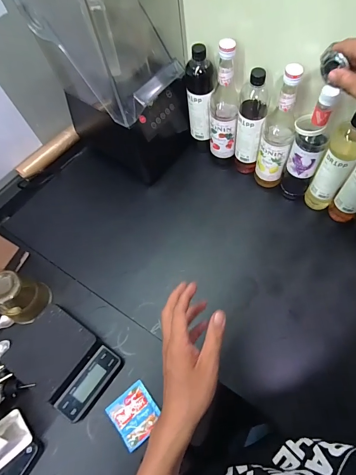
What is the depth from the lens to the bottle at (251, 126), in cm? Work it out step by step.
Edges: (257, 67), (246, 173)
Physical span across the view ~ 25.5 cm
Apparent span = sqrt((257 - 246)**2 + (173 - 67)**2) = 107 px
Focal length ~ 300 px
Distance = focal length * physical span / apparent span = 300 * 25.5 / 107 = 71.5 cm
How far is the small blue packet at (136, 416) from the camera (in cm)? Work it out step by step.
Edges: (121, 395), (148, 437)
Physical span across the view ~ 9.5 cm
Apparent span = sqrt((148 - 121)**2 + (437 - 395)**2) = 50 px
Distance = focal length * physical span / apparent span = 300 * 9.5 / 50 = 57.0 cm
